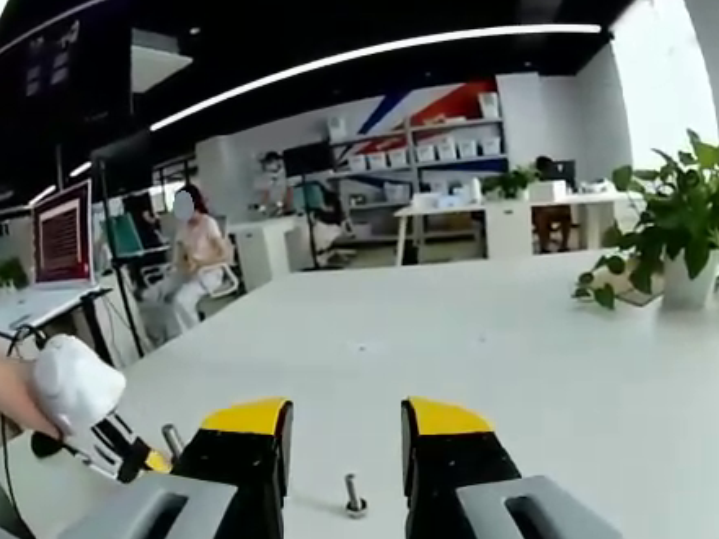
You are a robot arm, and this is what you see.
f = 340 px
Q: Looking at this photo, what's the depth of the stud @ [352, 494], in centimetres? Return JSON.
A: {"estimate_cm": 25.5}
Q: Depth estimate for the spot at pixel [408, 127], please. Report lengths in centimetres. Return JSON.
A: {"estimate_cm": 513.3}
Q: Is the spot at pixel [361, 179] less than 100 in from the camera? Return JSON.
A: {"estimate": false}
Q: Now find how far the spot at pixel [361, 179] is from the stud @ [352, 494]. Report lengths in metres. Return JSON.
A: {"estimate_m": 5.571}
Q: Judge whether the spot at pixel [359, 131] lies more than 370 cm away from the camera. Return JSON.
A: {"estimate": true}
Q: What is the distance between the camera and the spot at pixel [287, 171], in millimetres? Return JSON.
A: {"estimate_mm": 4052}
